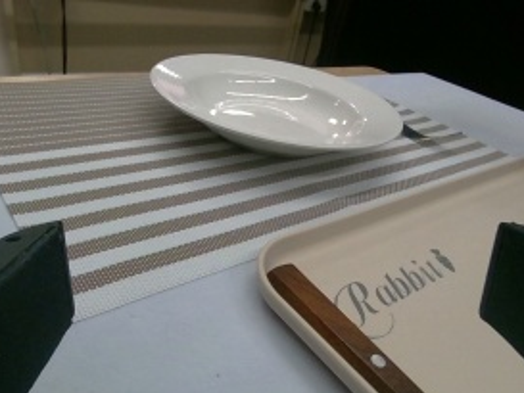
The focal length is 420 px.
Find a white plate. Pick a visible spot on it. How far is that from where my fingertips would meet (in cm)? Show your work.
Where the fingertips would meet: pixel (269, 254), depth ≈ 11.2 cm
White plate: pixel (281, 108), depth ≈ 40.3 cm
Ahead = object depth − fingertip depth = 40.3 − 11.2 = 29.1 cm
Right of the fingertips ≈ 3.9 cm
Down from the fingertips ≈ -12.4 cm
Total distance = √(ahead² + right² + down²) = √(29.1² + 3.9² + (-12.4)²) = 31.9 cm
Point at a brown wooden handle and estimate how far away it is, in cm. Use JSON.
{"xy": [298, 292], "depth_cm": 18.4}
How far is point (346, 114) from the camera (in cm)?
37.8
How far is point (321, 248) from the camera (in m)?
0.234
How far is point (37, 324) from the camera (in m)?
0.076
